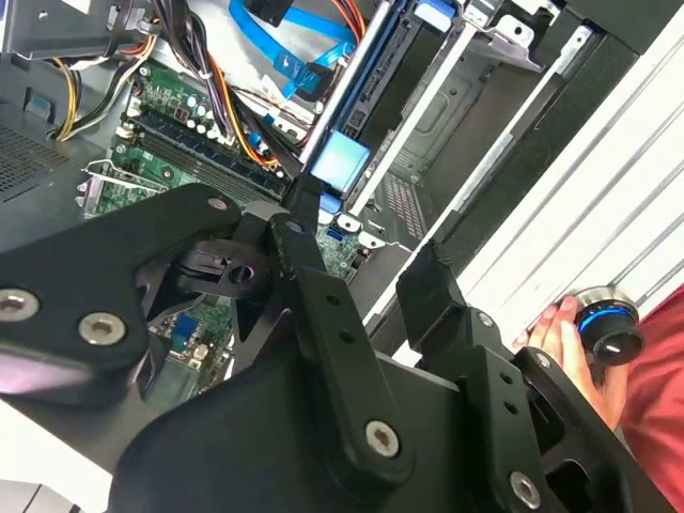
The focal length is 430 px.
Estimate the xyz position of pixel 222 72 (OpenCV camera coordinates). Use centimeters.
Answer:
(-9.7, -15.1, 34.9)

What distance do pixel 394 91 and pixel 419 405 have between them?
0.546 ft

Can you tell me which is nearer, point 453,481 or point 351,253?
point 453,481

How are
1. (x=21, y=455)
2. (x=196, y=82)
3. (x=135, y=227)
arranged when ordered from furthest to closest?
1. (x=196, y=82)
2. (x=135, y=227)
3. (x=21, y=455)

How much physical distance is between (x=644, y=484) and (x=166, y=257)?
0.347 ft

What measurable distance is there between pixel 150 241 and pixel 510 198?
175 millimetres

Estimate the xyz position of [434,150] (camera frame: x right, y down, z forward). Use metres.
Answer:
(0.082, -0.090, 0.367)

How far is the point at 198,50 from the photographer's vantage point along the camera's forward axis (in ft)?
0.891

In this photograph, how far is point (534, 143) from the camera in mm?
194

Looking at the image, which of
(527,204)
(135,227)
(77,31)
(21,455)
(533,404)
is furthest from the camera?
(527,204)

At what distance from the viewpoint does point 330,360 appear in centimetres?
7.1

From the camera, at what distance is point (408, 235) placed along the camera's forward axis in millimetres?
260

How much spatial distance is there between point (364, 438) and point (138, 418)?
0.034m

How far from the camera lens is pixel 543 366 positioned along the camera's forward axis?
0.109 metres

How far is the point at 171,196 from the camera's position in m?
0.097

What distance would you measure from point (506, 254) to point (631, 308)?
13.1 cm

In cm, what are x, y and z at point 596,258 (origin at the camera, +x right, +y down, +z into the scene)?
(25.3, 0.4, 41.4)

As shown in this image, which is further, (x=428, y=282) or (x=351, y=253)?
(x=351, y=253)

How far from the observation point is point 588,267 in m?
0.420

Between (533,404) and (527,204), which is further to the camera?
(527,204)

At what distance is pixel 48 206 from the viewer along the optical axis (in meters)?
0.328

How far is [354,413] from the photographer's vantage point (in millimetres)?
63

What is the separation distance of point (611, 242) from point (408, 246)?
0.901 feet
